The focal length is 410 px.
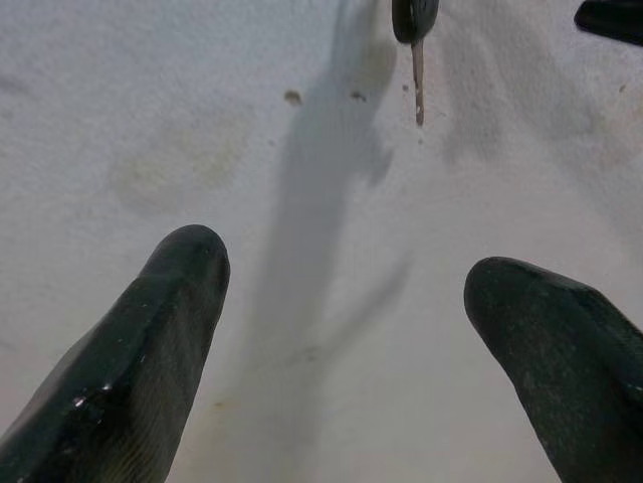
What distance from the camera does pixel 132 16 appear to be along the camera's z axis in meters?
0.167

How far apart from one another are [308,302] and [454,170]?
0.415 ft

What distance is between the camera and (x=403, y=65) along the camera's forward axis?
0.210m

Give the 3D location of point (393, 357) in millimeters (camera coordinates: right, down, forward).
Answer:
(56, 94, 327)

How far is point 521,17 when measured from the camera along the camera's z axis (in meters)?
0.215

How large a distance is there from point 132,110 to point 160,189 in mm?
40

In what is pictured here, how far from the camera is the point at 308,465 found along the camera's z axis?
0.372 meters

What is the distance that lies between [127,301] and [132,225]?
0.158 metres

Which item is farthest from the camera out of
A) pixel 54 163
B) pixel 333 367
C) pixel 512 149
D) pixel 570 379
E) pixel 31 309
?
pixel 333 367

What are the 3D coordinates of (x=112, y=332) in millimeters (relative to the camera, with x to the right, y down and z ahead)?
(-32, 14, 62)

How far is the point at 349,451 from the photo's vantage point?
378 millimetres

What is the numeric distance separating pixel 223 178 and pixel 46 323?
0.129 metres

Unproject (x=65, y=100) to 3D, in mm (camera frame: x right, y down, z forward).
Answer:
(-112, -61, 175)

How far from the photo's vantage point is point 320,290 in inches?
10.74

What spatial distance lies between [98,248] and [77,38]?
0.326 ft

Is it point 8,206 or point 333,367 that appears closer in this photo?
point 8,206

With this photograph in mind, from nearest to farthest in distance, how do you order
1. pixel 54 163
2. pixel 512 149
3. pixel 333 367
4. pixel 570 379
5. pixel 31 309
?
pixel 570 379
pixel 54 163
pixel 31 309
pixel 512 149
pixel 333 367

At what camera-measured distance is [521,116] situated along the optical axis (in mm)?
243

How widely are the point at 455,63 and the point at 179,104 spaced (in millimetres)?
144

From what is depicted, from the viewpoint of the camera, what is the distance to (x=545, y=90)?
239 mm

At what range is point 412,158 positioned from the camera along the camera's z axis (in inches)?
9.42

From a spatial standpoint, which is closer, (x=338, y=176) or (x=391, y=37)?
(x=391, y=37)
